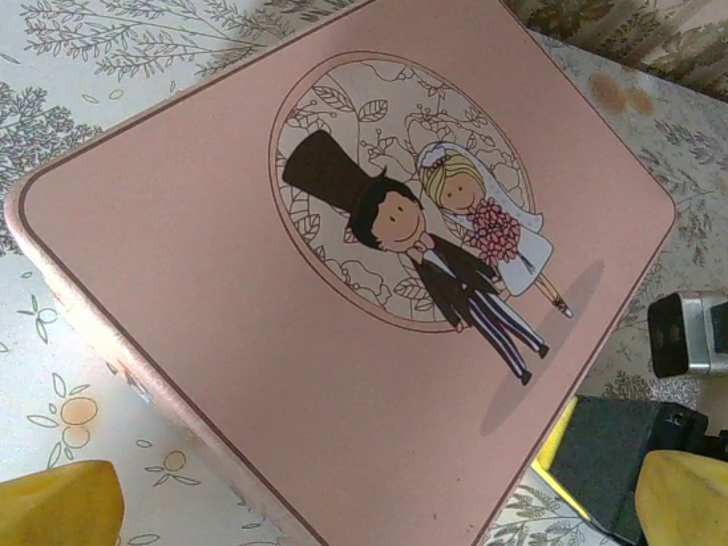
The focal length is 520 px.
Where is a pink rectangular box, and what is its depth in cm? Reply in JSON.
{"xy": [359, 258], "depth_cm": 18.2}
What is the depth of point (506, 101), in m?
0.236
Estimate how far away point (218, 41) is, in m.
0.288
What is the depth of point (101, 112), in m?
0.249
